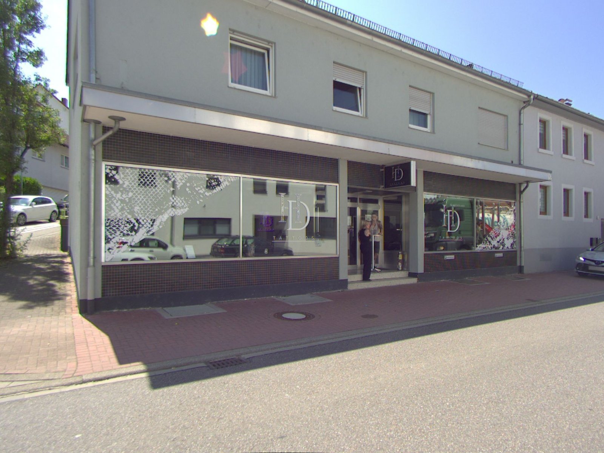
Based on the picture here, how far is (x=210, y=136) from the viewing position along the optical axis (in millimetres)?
7820

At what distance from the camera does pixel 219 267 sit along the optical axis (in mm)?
8109

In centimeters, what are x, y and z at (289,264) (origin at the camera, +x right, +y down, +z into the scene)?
(-31, 89, 905)

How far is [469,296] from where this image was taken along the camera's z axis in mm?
9225

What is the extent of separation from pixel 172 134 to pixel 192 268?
2.70m

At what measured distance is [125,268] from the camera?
7.01 meters

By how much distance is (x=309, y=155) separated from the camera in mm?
9494

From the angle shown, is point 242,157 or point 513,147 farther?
point 513,147

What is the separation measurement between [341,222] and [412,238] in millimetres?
3002

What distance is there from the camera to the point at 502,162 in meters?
12.6

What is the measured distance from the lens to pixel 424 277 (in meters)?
11.9

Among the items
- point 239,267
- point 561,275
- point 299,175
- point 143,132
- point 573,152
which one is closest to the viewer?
point 143,132

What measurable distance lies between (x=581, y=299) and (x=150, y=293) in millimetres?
10077

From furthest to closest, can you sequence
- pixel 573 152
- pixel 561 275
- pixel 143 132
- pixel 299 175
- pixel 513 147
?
pixel 573 152 → pixel 513 147 → pixel 561 275 → pixel 299 175 → pixel 143 132

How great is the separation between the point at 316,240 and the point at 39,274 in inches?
262

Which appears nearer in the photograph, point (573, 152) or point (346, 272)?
point (346, 272)

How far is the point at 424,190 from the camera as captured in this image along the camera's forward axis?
12.0m

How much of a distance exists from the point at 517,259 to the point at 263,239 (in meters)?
10.1

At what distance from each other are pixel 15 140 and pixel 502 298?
13708 millimetres

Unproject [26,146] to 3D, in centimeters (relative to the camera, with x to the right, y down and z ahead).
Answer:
(-835, -233, 1092)

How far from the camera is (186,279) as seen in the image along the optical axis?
25.1 ft

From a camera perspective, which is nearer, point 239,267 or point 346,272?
point 239,267

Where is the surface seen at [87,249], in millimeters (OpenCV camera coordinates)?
(-3859, 394, 6519)
